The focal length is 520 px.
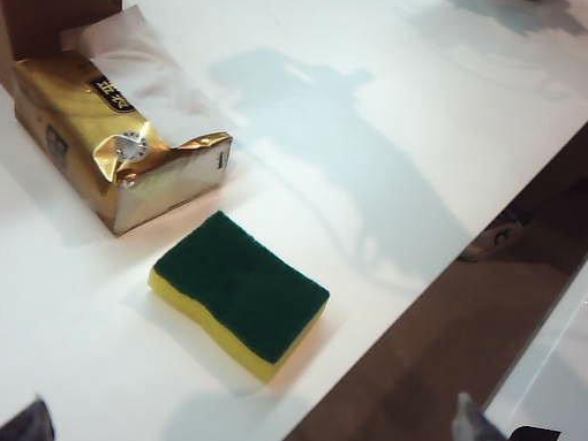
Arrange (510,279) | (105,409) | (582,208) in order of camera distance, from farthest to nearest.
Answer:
(582,208)
(510,279)
(105,409)

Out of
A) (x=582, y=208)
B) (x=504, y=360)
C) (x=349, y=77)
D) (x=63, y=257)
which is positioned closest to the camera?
(x=63, y=257)

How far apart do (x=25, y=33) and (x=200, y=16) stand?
23.6 centimetres

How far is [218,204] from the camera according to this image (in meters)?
0.42

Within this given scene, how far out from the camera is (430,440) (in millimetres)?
1157

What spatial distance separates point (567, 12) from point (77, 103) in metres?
0.84

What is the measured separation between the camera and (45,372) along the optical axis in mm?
311

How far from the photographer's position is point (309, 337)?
1.215 ft

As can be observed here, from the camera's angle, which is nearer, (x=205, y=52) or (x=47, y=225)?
(x=47, y=225)

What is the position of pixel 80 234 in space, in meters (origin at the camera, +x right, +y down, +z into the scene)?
(-0.150, 0.010, 0.372)

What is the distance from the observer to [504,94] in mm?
651

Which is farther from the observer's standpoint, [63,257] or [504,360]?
[504,360]

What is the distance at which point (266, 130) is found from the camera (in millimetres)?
491

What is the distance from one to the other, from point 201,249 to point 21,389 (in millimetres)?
131

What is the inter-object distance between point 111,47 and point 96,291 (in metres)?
0.19

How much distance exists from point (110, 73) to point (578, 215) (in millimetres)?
1788

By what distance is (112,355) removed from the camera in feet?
1.07

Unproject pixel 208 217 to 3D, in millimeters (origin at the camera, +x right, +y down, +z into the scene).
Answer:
(-67, -3, 411)

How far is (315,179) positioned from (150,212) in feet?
0.50

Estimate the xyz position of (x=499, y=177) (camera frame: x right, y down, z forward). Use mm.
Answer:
(215, -45, 543)

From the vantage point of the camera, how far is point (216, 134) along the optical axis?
39.5 centimetres

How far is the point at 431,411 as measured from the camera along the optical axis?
3.937ft

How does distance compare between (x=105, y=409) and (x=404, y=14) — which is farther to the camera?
(x=404, y=14)
